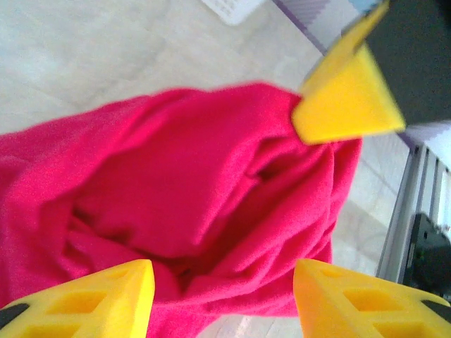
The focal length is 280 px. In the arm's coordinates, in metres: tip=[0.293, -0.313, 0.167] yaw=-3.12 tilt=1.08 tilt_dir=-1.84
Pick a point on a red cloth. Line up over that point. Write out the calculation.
Red cloth: pixel (198, 182)
Going straight down, the gripper lands at: (178, 292)
Gap right in the picture ≈ -0.005 m (as if seen from straight overhead; perspective puts the point's pixel right of the landing spot)
Gap up in the picture ≈ 0.041 m
Picture right, in the arm's axes = (cos(yaw), sin(yaw)) = (cos(-3.12), sin(-3.12)) = (-1.000, -0.022)
Picture up, in the arm's axes = (-sin(yaw), cos(yaw)) = (0.022, -1.000)
Move = gap right × picture right + gap up × picture up = -0.005 × (-1.000, -0.022) + 0.041 × (0.022, -1.000) = (0.006, -0.041) m
Target = tip + move = (0.293, -0.313) + (0.006, -0.041) = (0.299, -0.354) m
Length of the move = √(0.006² + (-0.041)²) = 0.041 m
Lined up already (within 0.02 m)? 0.041 ≥ 0.02, so no
